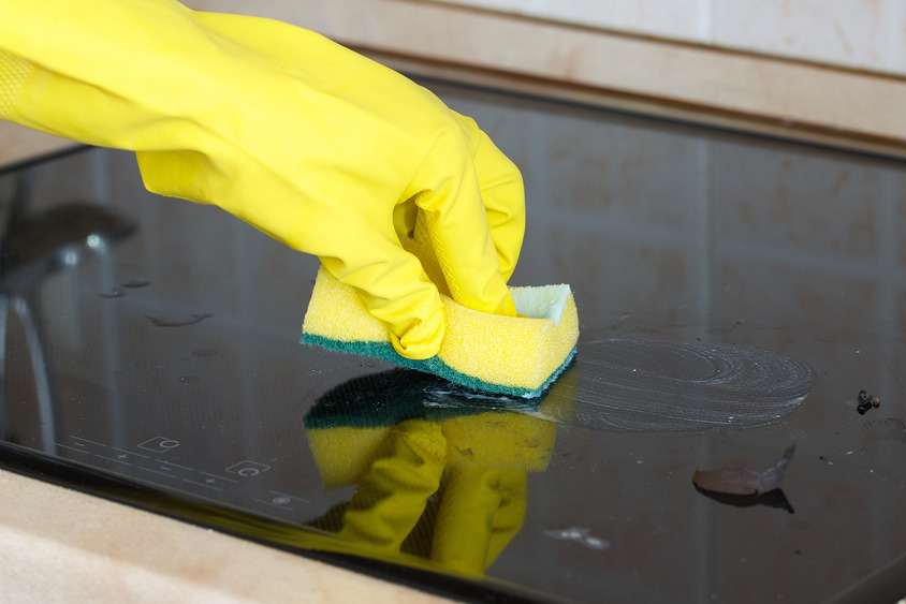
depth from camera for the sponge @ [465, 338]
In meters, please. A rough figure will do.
0.57 m.

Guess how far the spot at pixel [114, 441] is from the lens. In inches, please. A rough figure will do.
22 in.

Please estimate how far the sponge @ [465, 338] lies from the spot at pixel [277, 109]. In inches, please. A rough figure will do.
4 in.

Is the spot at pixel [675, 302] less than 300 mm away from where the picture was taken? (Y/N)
N.

